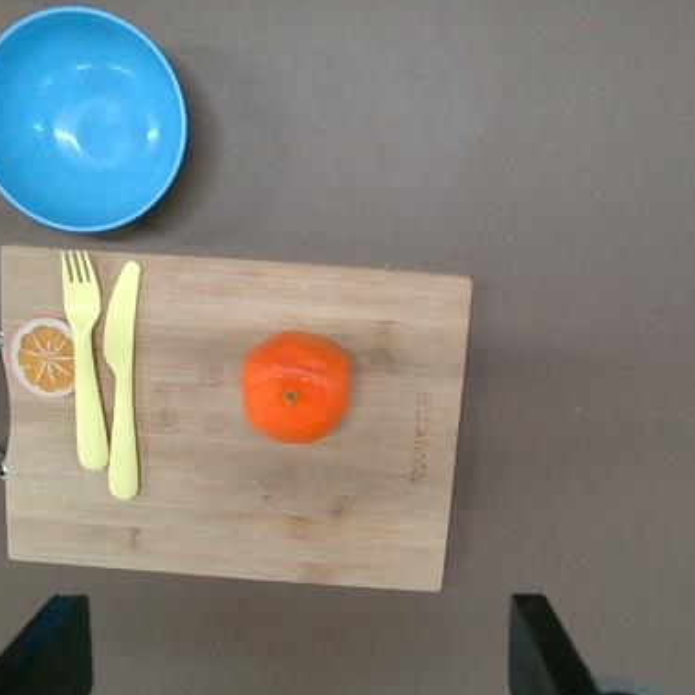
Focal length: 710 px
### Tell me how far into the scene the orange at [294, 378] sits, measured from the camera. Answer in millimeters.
Estimated at 444 millimeters.

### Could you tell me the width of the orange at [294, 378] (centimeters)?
6.8 centimeters wide.

